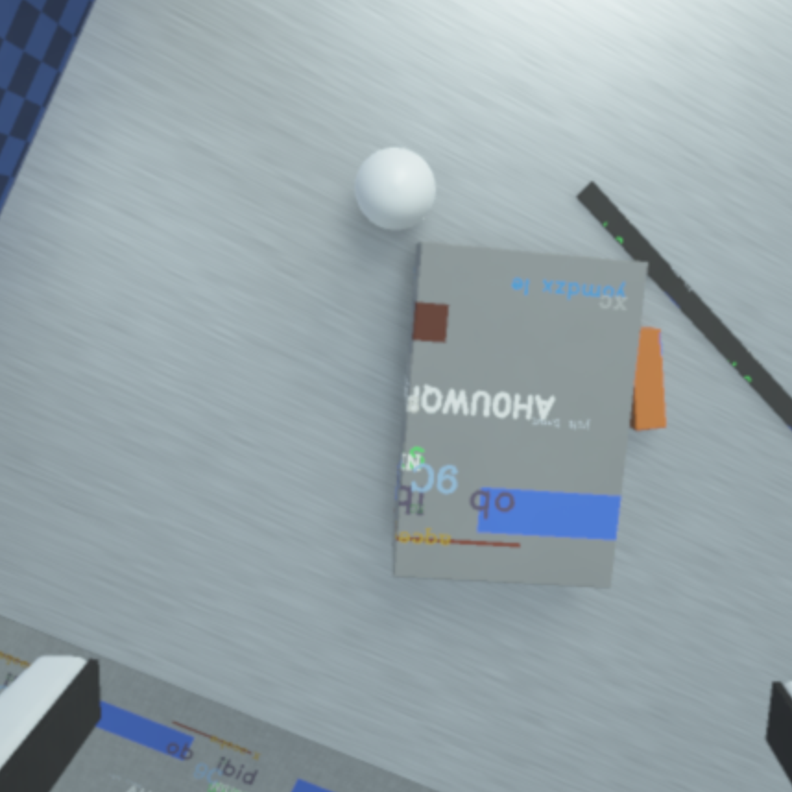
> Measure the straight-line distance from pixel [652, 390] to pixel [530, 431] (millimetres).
78 mm
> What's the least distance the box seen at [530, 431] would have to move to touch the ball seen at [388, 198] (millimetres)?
9 mm
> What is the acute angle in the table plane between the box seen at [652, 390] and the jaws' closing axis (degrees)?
82 degrees
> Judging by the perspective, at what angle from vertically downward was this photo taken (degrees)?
9 degrees
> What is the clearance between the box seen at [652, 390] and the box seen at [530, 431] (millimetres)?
4 mm
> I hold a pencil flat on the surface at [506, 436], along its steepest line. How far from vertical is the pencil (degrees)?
90 degrees
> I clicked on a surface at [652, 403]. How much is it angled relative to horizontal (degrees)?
0 degrees
